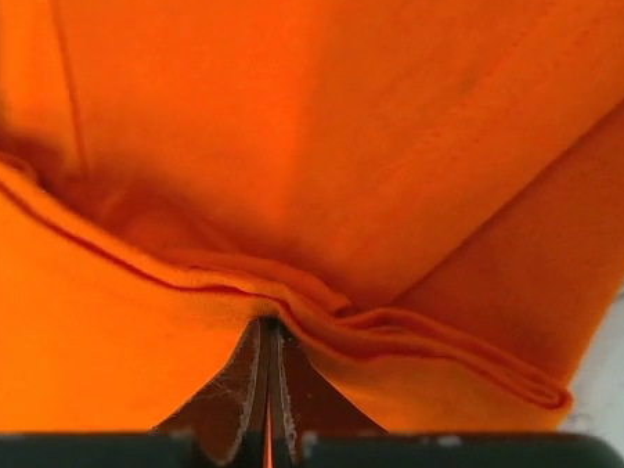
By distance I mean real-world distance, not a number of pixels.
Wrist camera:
Input: Could you work out the distance between the spot at [28, 284] and the spot at [209, 399]?
Output: 13.2 cm
Input: Estimate the true distance between the spot at [47, 137] and the spot at [282, 175].
Output: 8.7 cm
Input: How far back from the lens is the spot at [159, 248]?
Output: 15.4 cm
Input: I want to know how far the spot at [619, 308] is from the camera.
Output: 11.6 cm
Input: How far is the spot at [28, 284] from where the picture was taken?
Output: 19.0 cm
Input: Please determine whether the spot at [47, 137] is closer to the camera than the spot at [282, 175].
Output: No
